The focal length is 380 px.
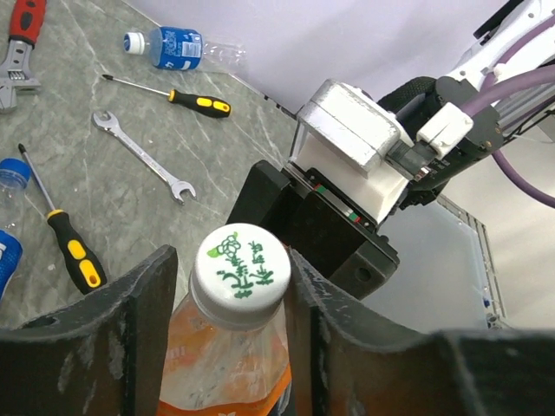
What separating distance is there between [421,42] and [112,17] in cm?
52.3

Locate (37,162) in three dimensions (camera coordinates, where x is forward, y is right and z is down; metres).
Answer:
(0.401, -0.272, -0.052)

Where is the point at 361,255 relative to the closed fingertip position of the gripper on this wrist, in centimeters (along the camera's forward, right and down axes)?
(4.6, 6.1, 0.6)

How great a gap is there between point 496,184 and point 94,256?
1062 millimetres

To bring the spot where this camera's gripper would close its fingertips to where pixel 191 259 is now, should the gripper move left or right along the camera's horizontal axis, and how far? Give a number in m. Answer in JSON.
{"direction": "left", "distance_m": 0.088}

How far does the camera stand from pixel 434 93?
0.743 ft

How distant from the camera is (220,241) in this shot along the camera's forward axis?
0.421 feet

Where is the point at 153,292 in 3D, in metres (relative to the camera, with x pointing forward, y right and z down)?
(0.102, -0.035, 0.024)

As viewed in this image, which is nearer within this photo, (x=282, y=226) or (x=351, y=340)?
(x=351, y=340)

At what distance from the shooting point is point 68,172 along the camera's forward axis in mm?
417

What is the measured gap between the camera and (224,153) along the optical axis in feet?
1.918

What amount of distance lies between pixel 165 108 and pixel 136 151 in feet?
0.353

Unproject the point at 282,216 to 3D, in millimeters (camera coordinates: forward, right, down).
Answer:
(227, 2, 5)

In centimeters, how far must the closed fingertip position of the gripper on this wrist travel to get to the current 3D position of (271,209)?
6.9

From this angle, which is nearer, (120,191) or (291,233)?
(291,233)

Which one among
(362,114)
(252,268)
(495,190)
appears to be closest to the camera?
(252,268)

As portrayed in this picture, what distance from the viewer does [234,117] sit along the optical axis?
0.643m

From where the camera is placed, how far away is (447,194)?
1.105 meters

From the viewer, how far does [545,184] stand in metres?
1.053

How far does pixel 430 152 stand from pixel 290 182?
72mm

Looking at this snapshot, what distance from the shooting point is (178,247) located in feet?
1.486

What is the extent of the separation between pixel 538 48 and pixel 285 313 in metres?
0.371

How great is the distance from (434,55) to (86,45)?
0.574m

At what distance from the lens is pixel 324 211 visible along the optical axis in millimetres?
210

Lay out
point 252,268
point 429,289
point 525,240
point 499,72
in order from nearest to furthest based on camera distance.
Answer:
point 252,268 < point 499,72 < point 429,289 < point 525,240

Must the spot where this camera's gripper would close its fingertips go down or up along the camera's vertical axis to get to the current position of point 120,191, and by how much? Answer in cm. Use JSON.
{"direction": "up", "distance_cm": 3.9}

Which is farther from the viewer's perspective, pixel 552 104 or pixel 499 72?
pixel 552 104
